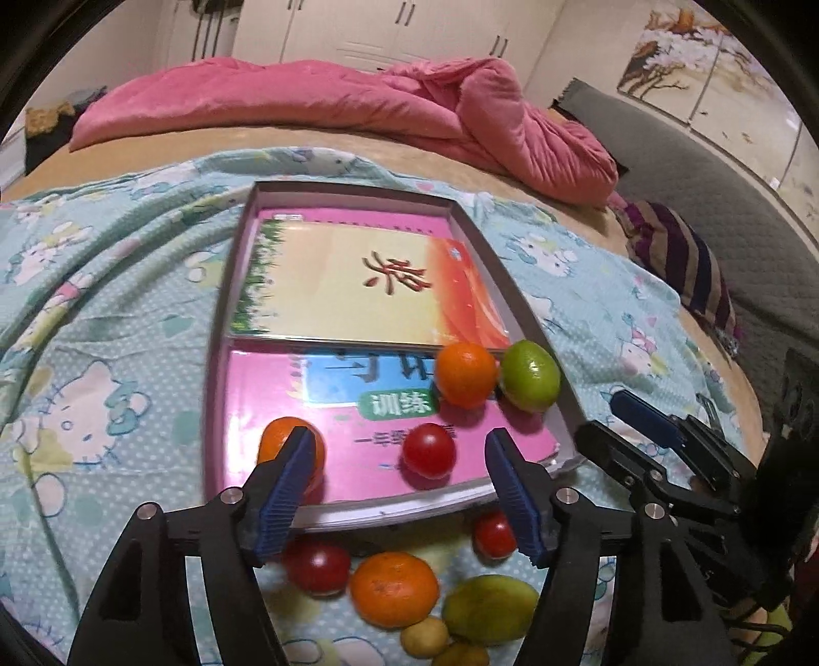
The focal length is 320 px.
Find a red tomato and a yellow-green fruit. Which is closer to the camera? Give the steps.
Red tomato: pixel (429, 451), depth ≈ 15.4 cm
Yellow-green fruit: pixel (489, 610), depth ≈ 10.6 cm
Depths: 10.6 < 15.4
Answer: yellow-green fruit
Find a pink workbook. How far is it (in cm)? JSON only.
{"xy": [266, 405], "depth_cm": 16.7}
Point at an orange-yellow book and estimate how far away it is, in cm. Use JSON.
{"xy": [353, 287], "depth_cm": 22.9}
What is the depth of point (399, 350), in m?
0.214
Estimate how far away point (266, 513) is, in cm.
7.0
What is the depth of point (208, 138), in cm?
39.1
